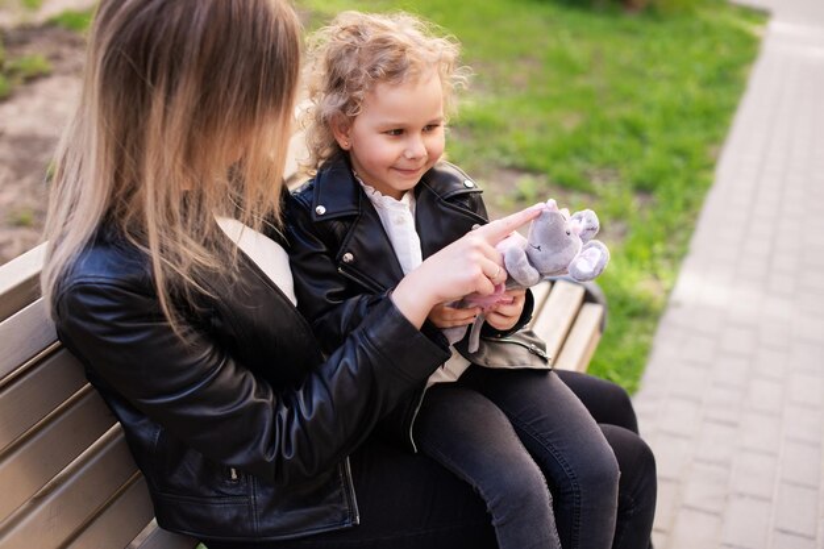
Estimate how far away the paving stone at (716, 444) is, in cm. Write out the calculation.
Endpoints: (695, 448), (736, 448)
Real size ≈ 14.5 cm
Size in pixels = 736 − 695 = 41 px
Focal length ≈ 950 px
Distance = focal length × real size / size in pixels = 950 × 14.5 / 41 = 336.0 cm
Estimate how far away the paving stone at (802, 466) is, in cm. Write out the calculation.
Endpoints: (802, 442), (802, 485)
Real size ≈ 14.8 cm
Size in pixels = 485 − 442 = 43 px
Distance = focal length × real size / size in pixels = 950 × 14.8 / 43 = 327.0 cm
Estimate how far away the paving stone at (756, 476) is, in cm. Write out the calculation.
Endpoints: (754, 451), (754, 496)
Real size ≈ 15.2 cm
Size in pixels = 496 − 451 = 45 px
Distance = focal length × real size / size in pixels = 950 × 15.2 / 45 = 320.9 cm
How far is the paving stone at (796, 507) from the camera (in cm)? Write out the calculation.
Endpoints: (801, 486), (794, 534)
Real size ≈ 15.7 cm
Size in pixels = √((801 − 794)² + (534 − 486)²) = 49 px
Distance = focal length × real size / size in pixels = 950 × 15.7 / 49 = 304.4 cm
